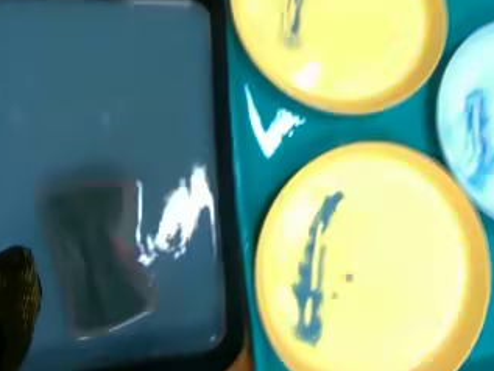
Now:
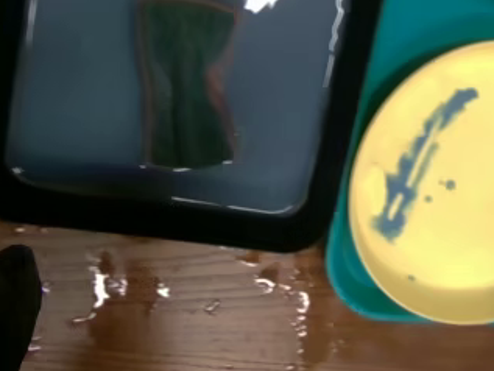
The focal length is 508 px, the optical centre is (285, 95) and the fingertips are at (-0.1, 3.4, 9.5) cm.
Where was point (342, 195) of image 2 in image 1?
[254, 315]
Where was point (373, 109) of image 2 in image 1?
[258, 231]
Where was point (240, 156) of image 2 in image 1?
[157, 304]
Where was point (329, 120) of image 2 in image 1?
[224, 251]
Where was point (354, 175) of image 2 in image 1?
[261, 293]
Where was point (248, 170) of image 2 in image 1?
[166, 314]
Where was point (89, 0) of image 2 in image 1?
[2, 208]
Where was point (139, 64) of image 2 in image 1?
[52, 249]
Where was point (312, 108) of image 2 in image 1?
[207, 244]
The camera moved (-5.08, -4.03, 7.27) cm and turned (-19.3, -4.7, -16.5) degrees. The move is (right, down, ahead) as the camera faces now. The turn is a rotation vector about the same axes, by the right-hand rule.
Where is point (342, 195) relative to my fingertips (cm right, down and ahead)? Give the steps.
In image 1: (254, 315)
Lens distortion: small
Without the rotation = (254, 315) rotated by (19.3, 4.7, 16.5) degrees = (264, 123)
Shift in x = 264 − 342 = -78 px
Pixels from centre = 264 − 285 = -21 px
Depth = (focal length × move right − pixels from centre × move ahead) ÷ shift = (508 × (-5.08) − (-21) × 7.27) ÷ (-78) = (-2580.64 − (-152.67)) ÷ (-78) = -2427.97 ÷ (-78) = 31.1 cm
Right of the camera = (x − centre x) × depth ÷ focal length = (342 − 285) × 31.1 ÷ 508 = 3.5 cm
Down from the camera = (y − centre y) × depth ÷ focal length = (195 − 95) × 31.1 ÷ 508 = 6.1 cm
Offset = (right, down, depth) − fingertips = (3.5, 6.1, 31.1) − (-0.1, 3.4, 9.5) = (3.6, 2.7, 21.6) cm
Between the fingers? no
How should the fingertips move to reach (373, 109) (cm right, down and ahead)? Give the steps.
In image 1: (258, 231)
Lens distortion: small
Without the rotation = (258, 231) rotated by (19.3, 4.7, 16.5) degrees = (288, 52)
Shift in x = 288 − 373 = -85 px
Pixels from centre = 288 − 285 = 3 px
Depth = (focal length × move right − pixels from centre × move ahead) ÷ shift = (508 × (-5.08) − 3 × 7.27) ÷ (-85) = (-2580.64 − 21.81) ÷ (-85) = -2602.45 ÷ (-85) = 30.6 cm
Right of the camera = (x − centre x) × depth ÷ focal length = (373 − 285) × 30.6 ÷ 508 = 5.3 cm
Down from the camera = (y − centre y) × depth ÷ focal length = (109 − 95) × 30.6 ÷ 508 = 0.8 cm
Offset = (right, down, depth) − fingertips = (5.3, 0.8, 30.6) − (-0.1, 3.4, 9.5) = (5.4, -2.6, 21.1) cm
Between the fingers? no
